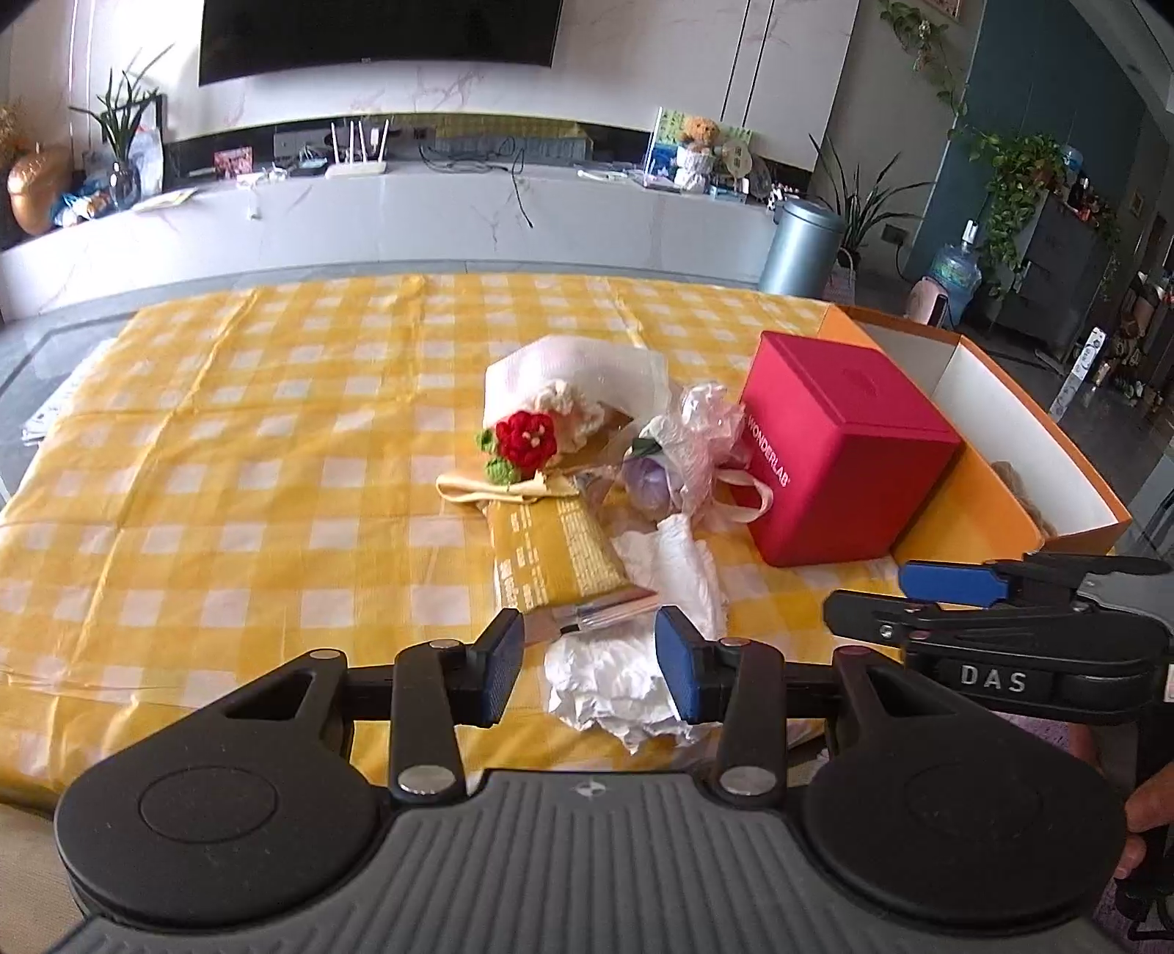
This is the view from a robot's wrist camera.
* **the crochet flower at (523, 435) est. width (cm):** 3.6
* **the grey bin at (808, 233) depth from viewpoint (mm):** 1638
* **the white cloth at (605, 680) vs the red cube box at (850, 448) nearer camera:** white cloth
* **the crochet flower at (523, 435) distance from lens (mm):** 301
